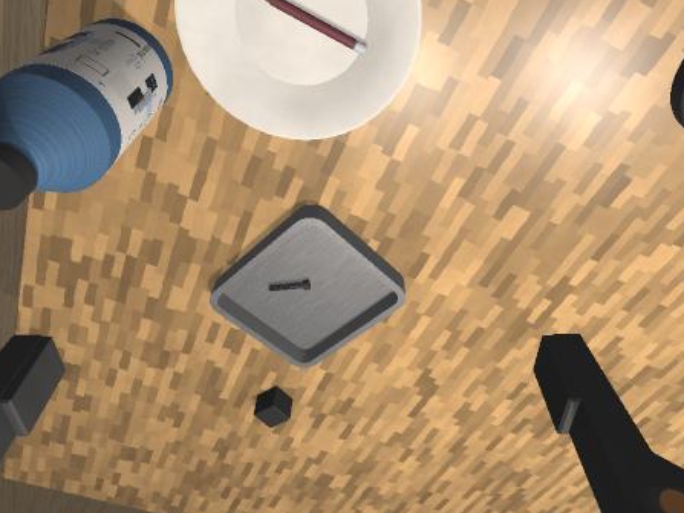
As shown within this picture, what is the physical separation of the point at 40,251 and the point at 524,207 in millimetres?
431

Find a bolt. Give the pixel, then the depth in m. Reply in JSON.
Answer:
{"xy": [291, 285], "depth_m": 0.497}

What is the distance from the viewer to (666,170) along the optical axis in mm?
423

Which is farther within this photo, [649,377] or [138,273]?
[649,377]

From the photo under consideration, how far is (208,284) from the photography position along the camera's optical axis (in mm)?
512

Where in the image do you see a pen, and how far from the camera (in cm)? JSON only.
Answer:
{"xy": [312, 20], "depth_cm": 35.5}

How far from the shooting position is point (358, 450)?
0.661 m

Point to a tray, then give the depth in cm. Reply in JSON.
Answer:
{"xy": [315, 308], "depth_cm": 52.1}

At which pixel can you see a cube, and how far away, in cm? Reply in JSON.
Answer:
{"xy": [273, 406], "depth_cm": 57.2}

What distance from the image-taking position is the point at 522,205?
0.447m

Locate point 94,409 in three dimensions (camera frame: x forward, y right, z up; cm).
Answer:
(63.1, -28.5, -17.6)

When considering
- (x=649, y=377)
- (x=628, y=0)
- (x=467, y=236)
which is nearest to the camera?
(x=628, y=0)

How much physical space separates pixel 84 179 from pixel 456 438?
0.508m

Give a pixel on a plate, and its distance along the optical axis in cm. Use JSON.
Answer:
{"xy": [289, 54], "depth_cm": 37.7}

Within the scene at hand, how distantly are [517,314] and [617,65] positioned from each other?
242 mm

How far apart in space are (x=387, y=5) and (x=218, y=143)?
167 millimetres

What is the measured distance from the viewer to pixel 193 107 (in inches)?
16.06

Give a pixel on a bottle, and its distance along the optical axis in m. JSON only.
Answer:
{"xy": [66, 114], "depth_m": 0.278}

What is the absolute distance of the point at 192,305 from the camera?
0.529m

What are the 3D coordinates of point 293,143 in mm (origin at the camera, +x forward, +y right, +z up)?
(422, -38, 89)

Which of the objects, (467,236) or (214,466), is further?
(214,466)

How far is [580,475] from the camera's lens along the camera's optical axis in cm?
67.6

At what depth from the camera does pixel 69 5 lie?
0.368 metres
